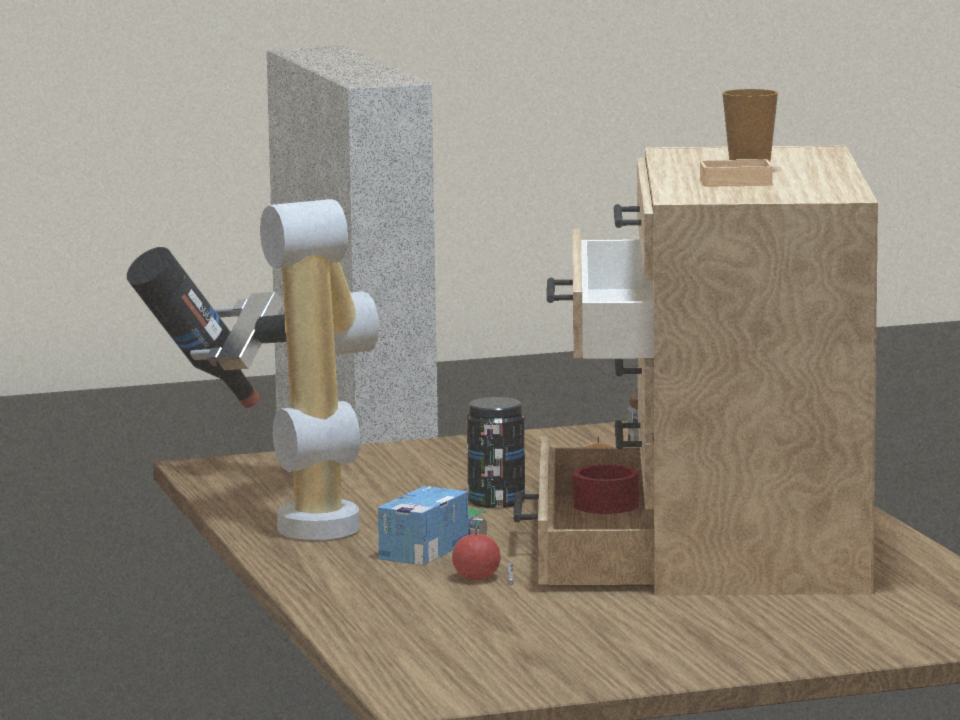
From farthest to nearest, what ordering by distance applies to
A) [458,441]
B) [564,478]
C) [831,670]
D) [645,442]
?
[458,441] > [564,478] > [645,442] > [831,670]

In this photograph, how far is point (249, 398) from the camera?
491.7 centimetres

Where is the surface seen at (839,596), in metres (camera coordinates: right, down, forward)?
(0.465, 0.306, 4.191)

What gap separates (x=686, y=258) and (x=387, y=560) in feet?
2.038

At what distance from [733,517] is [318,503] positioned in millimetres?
633

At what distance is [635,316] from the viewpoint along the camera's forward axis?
13.601 ft

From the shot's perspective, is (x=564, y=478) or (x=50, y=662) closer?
(x=564, y=478)

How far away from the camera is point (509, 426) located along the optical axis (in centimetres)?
461.9

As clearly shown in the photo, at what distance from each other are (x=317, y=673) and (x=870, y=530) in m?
2.372

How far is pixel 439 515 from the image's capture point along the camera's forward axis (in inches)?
172.71

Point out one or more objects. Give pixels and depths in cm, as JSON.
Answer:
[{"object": "cup", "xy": [750, 122], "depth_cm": 429.2}]

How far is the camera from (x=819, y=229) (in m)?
4.098

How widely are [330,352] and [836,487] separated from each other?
75.1cm

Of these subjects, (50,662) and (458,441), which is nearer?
(458,441)

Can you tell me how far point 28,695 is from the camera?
6.259 metres

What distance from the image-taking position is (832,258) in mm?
4106

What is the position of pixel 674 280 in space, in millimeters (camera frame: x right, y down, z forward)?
(247, -101, 4117)

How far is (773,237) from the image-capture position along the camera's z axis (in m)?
4.102
